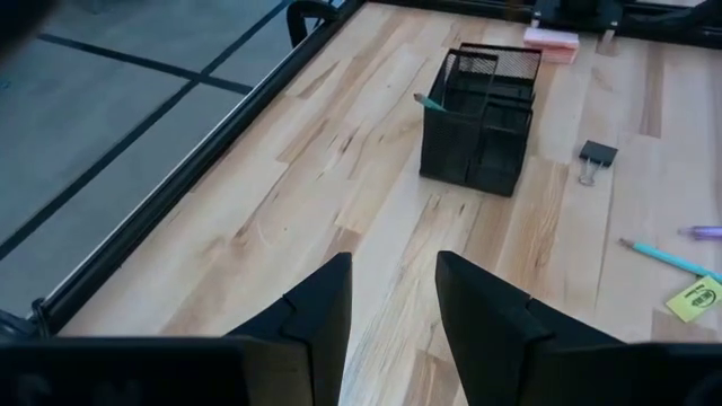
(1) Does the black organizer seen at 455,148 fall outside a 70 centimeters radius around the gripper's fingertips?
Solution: No
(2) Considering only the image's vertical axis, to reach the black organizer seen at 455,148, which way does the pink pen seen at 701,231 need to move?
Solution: Up
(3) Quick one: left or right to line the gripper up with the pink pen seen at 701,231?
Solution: Right
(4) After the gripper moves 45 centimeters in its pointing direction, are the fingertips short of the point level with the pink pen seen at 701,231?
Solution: No
